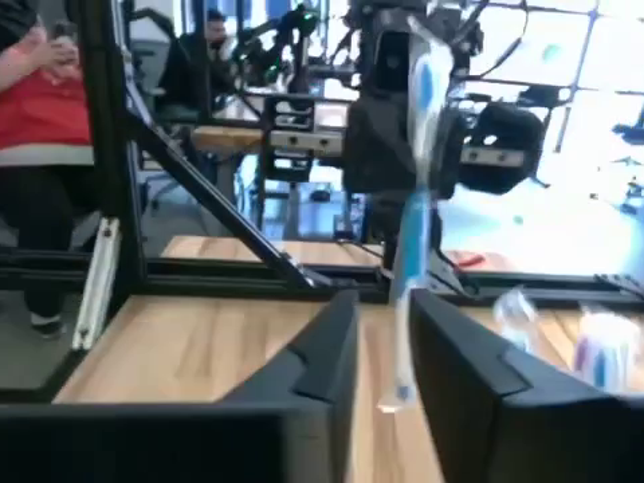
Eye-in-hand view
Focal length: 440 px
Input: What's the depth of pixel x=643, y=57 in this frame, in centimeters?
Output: 385.4 centimeters
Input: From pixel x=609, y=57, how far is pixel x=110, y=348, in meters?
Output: 4.961 meters
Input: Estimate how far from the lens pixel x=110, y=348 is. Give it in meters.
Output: 0.481 meters
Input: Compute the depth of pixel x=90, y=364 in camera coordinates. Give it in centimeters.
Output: 45.7 centimeters
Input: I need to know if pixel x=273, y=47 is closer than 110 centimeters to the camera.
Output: no
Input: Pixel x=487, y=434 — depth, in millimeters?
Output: 63 millimeters
